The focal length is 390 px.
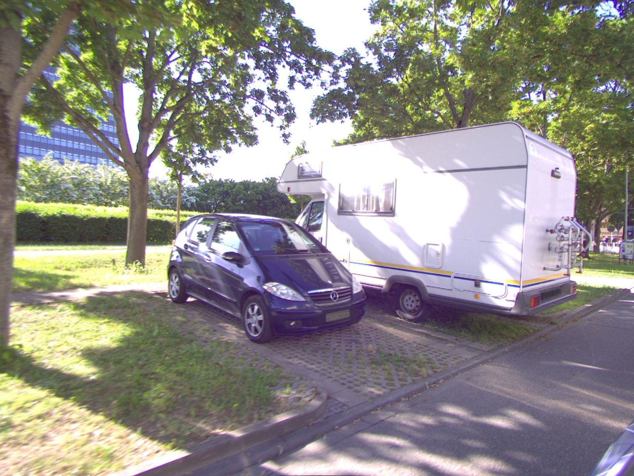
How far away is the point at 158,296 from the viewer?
7.28 meters

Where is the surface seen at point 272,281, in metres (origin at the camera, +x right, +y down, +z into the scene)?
(-0.56, 0.53, 5.02)

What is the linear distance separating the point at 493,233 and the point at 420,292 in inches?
62.5

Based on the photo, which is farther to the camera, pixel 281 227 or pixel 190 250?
pixel 281 227

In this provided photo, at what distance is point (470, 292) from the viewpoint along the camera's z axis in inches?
221

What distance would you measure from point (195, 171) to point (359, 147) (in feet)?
49.0

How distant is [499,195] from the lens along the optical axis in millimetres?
5315

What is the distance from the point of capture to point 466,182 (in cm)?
566

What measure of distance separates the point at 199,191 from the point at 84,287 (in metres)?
41.4

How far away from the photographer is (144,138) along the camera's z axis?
428 inches

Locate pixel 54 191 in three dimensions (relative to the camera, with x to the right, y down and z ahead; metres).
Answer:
(-21.62, -3.69, 32.71)

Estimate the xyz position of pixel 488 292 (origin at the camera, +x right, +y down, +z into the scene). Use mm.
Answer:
(2387, 728, 5454)

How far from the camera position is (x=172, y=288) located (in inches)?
279

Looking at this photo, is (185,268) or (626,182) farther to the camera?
(626,182)

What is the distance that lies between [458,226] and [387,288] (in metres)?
1.59

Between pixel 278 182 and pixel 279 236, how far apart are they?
214cm

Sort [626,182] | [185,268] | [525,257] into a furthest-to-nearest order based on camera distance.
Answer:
1. [626,182]
2. [185,268]
3. [525,257]

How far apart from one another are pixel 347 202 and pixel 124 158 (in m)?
6.55

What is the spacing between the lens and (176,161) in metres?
18.2

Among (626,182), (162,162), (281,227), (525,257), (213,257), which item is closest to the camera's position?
(525,257)

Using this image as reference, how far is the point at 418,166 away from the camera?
6232mm

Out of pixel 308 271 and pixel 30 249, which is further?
pixel 30 249

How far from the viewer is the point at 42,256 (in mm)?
11745
